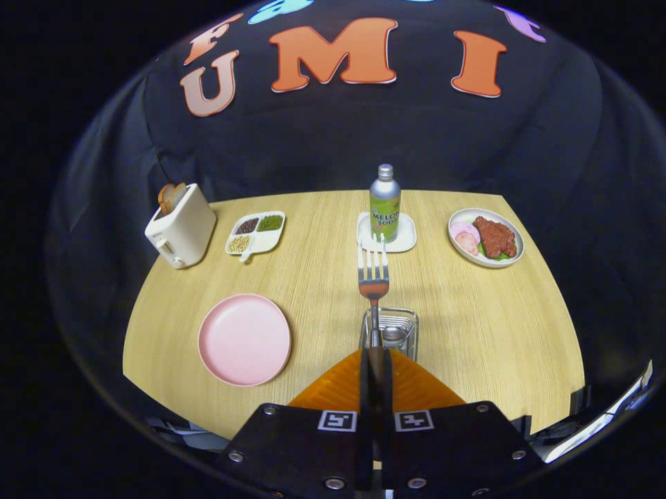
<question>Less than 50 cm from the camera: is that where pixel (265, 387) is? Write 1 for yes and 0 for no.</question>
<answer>1</answer>
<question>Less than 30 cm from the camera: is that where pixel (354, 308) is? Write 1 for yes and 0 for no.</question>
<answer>0</answer>
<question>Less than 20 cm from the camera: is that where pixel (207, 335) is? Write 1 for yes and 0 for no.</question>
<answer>0</answer>
